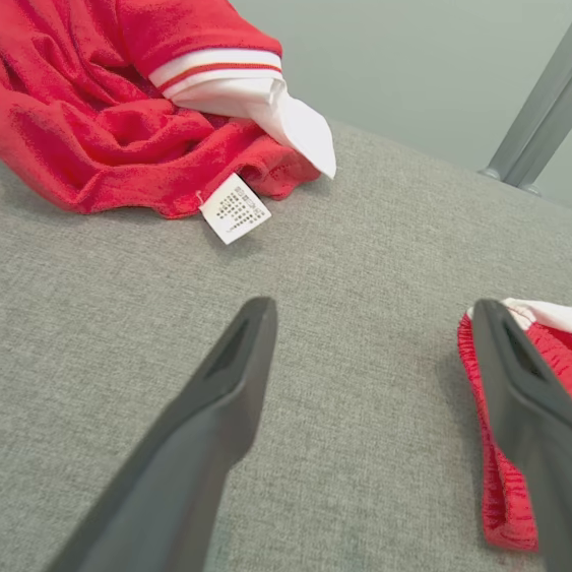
1. Is the width of the label too great for fingers that open to 5 centimeters?
(A) No
(B) Yes
A
2. To land on the garment at 109,56, should the label move up or down on screen?
(A) down
(B) up
B
3. Keeping the garment at 109,56 where it is, which way must the label be moved to reach it, right or left?
(A) right
(B) left
B
